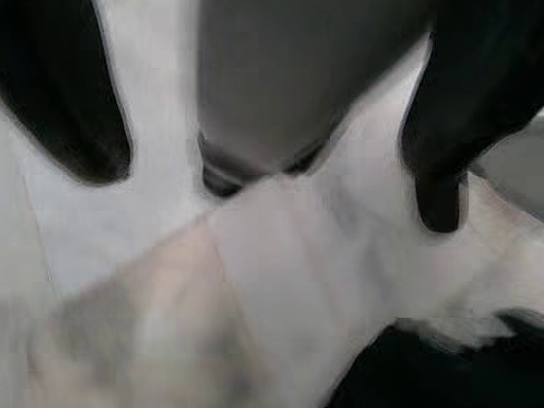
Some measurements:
How far away from the viewer does the pale marble floor at pixel 124,306 sit? A rough figure will do.
Around 56 cm
What's the camera's distance to the spot at pixel 213,221? A rough figure will do.
Around 57 cm
What's the depth to the spot at pixel 278,268? A rough figure will do.
Around 58 cm
Depth-wise, the spot at pixel 122,164 or the spot at pixel 29,312: which comes first?
The spot at pixel 122,164
